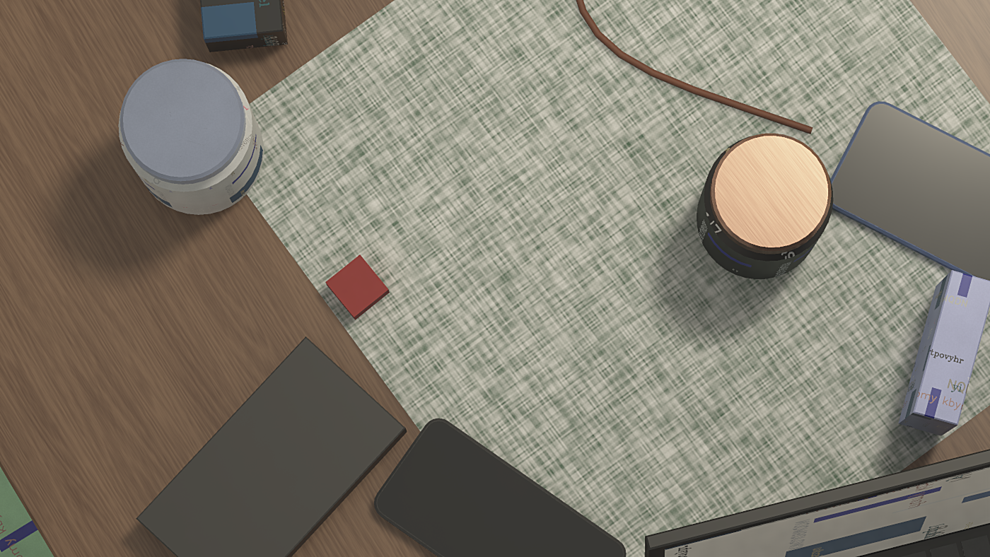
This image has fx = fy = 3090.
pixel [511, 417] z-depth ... 1.9m
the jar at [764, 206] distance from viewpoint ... 1.8m
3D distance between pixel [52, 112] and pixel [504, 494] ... 0.4m
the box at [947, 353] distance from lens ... 1.8m
